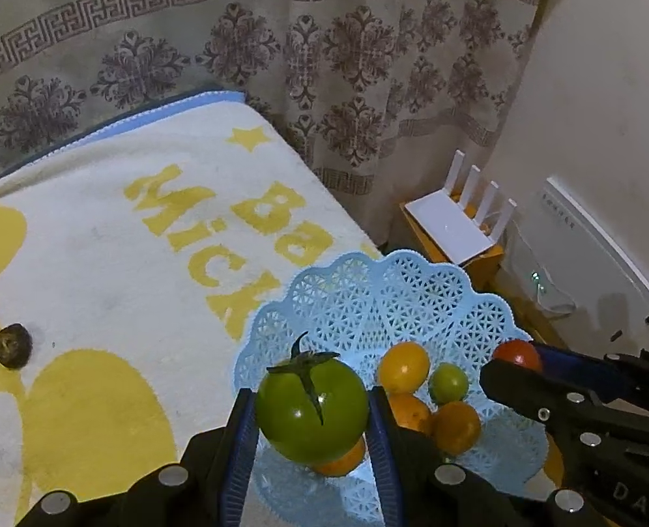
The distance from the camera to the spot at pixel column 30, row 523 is 4.9 centimetres.
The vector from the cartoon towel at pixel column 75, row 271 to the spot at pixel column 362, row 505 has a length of 32.0 centimetres.
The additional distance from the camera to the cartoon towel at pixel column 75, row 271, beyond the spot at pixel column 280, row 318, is 6.2 centimetres.
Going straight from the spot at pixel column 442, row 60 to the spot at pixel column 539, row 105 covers 24.9 centimetres.
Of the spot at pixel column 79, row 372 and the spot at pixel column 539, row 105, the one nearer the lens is the spot at pixel column 79, row 372.
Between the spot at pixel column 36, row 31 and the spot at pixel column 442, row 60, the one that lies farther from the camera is the spot at pixel column 442, row 60.
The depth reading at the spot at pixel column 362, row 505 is 22.4 centimetres.
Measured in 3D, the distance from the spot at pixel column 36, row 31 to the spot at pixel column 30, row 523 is 53.6 centimetres.
